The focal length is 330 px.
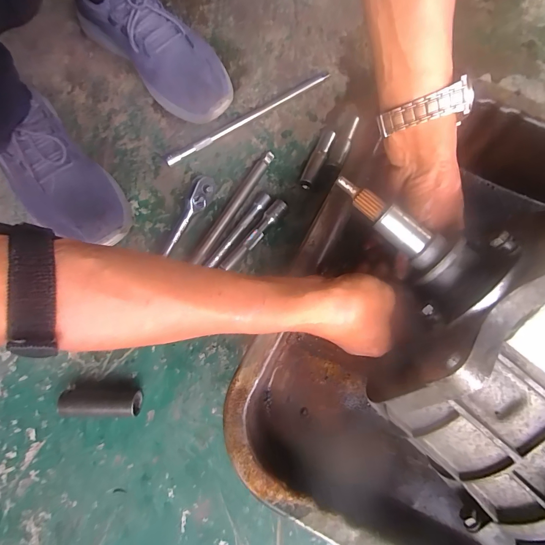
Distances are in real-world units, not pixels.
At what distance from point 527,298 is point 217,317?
20.2 centimetres

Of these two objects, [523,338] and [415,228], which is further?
[415,228]

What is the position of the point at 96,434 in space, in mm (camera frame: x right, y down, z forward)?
(-191, 175, 362)

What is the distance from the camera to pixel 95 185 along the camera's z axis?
0.388 m

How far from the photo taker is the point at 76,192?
38.0 centimetres

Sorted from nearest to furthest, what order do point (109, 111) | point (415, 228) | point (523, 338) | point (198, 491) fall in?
1. point (523, 338)
2. point (415, 228)
3. point (198, 491)
4. point (109, 111)

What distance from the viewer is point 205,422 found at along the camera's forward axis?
0.367m

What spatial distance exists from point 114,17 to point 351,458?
57.0 cm

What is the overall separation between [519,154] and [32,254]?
1.543 ft

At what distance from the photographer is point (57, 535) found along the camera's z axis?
0.340 meters

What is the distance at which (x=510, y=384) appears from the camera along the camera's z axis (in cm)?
22.8

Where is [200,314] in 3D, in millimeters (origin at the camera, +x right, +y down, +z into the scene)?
(-46, 27, 213)

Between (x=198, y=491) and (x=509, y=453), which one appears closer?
(x=509, y=453)

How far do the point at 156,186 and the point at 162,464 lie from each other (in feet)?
1.077

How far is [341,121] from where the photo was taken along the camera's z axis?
45.0cm

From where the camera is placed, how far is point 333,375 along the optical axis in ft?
1.232

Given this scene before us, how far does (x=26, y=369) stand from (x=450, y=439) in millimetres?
433

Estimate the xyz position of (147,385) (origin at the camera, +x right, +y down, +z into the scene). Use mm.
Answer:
(-143, 130, 382)

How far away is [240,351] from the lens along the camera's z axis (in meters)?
0.385

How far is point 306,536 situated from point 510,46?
68.4 centimetres

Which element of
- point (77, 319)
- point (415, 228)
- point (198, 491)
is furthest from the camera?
point (198, 491)

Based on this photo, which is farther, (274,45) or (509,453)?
(274,45)

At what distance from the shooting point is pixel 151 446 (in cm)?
36.4
